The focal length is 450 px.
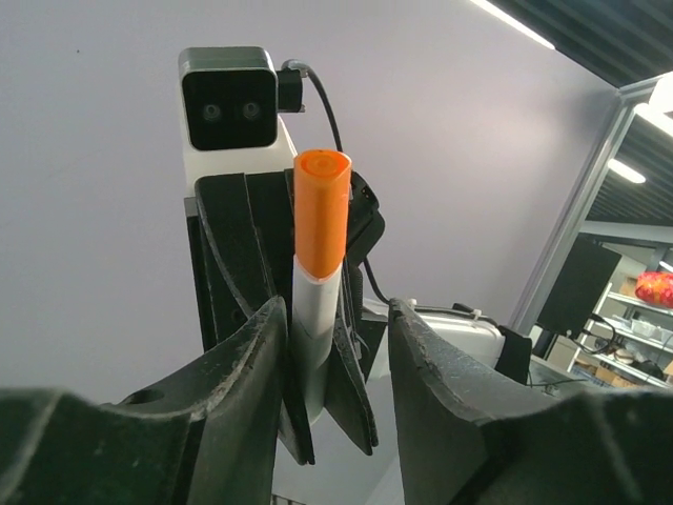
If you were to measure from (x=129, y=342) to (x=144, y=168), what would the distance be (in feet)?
0.907

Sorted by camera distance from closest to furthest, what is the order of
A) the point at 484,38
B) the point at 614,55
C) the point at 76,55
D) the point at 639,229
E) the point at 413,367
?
the point at 413,367, the point at 76,55, the point at 484,38, the point at 614,55, the point at 639,229

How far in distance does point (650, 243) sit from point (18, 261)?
4.988 m

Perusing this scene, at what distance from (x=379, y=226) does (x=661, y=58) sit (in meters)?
2.504

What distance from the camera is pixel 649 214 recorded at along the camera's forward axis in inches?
167.81

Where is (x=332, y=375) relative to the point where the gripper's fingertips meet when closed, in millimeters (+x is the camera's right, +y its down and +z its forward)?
(-1, 22, 0)

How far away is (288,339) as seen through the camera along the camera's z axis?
0.447 feet

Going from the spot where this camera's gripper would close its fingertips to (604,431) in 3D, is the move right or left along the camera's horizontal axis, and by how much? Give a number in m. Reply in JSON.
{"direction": "right", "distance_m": 0.019}

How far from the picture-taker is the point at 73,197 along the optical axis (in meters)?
0.686

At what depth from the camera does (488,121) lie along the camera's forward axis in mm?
780

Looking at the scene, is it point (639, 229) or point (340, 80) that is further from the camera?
point (639, 229)

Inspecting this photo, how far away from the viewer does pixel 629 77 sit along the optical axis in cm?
231.9

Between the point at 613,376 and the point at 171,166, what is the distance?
4453mm

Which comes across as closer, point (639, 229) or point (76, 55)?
point (76, 55)

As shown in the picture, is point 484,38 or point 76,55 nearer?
point 76,55

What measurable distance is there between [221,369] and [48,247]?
730 mm

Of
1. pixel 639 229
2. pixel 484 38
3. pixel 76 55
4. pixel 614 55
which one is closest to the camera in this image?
pixel 76 55

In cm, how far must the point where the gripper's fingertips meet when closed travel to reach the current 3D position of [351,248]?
15.9

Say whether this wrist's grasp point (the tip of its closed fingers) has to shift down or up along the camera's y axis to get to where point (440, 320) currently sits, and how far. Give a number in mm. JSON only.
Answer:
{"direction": "down", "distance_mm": 45}

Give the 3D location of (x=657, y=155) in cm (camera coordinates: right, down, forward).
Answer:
(237.1, -71.7, 327.4)

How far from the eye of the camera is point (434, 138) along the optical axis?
2.515 ft

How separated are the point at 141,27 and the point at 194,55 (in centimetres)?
57.7

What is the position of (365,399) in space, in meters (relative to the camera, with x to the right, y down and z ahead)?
(0.009, 0.046, 0.140)

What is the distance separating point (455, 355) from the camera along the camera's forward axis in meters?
0.097

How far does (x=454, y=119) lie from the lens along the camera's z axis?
768 millimetres

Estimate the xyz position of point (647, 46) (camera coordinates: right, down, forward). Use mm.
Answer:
(1454, -961, 2077)

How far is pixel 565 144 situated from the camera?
2.664 feet
